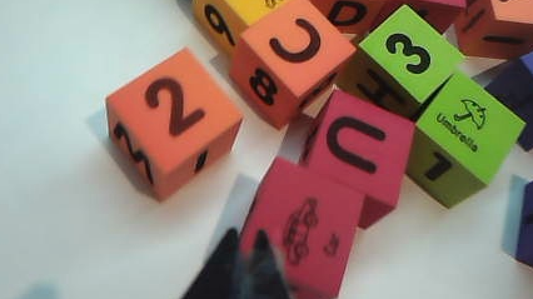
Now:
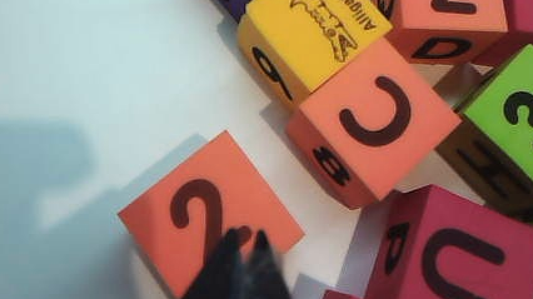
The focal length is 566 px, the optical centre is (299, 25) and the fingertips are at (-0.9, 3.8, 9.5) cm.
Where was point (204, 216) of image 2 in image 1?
[170, 101]
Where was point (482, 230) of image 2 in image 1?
[369, 118]
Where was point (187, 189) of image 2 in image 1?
[157, 84]
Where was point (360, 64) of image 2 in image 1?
[285, 10]
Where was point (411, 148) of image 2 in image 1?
[321, 65]
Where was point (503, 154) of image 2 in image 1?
[385, 72]
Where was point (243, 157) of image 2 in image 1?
[199, 65]
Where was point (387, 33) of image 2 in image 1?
out of view
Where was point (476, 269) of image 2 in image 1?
[365, 142]
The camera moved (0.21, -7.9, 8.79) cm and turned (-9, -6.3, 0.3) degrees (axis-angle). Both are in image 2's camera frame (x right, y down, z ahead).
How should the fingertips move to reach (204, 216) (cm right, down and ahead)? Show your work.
In image 1: (170, 101)
Lens distortion: small
With the camera's turn undone = (170, 101) rotated by (9, 6.3, -0.3) degrees = (235, 11)
Parallax in y = 11 - 216 = -205 px
Pixels from centre = 11 - 25 = -14 px
Depth = (focal length · move down - pixels from centre · move ahead) / parallax = (566 · (-7.9) - (-14) · 8.79) / (-205) = (-4471.4 - (-123.06)) / (-205) = -4348.34 / (-205) = 21.2 cm
Right of the camera = (x - centre x) · depth / focal length = (204 - 299) · 21.2 / 566 = -3.6 cm
Down from the camera = (y - centre y) · depth / focal length = (216 - 25) · 21.2 / 566 = 7.2 cm
From the fingertips = (right, down, depth) - fingertips = (-3.6, 7.2, 21.2) - (-0.9, 3.8, 9.5) = (-2.7, 3.4, 11.7) cm
Between the fingers? no
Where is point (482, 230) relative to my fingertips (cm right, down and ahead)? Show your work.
In image 1: (369, 118)
Lens distortion: small
With the camera's turn undone = (369, 118) rotated by (9, 6.3, -0.3) degrees = (432, 29)
Parallax in y = 29 - 230 = -201 px
Pixels from centre = 29 - 25 = 4 px
Depth = (focal length · move down - pixels from centre · move ahead) / parallax = (566 · (-7.9) - 4 · 8.79) / (-201) = (-4471.4 - 35.16) / (-201) = -4506.56 / (-201) = 22.4 cm
Right of the camera = (x - centre x) · depth / focal length = (482 - 299) · 22.4 / 566 = 7.2 cm
Down from the camera = (y - centre y) · depth / focal length = (230 - 25) · 22.4 / 566 = 8.1 cm
From the fingertips = (right, down, depth) - fingertips = (7.2, 8.1, 22.4) - (-0.9, 3.8, 9.5) = (8.1, 4.3, 12.9) cm
Between the fingers? no
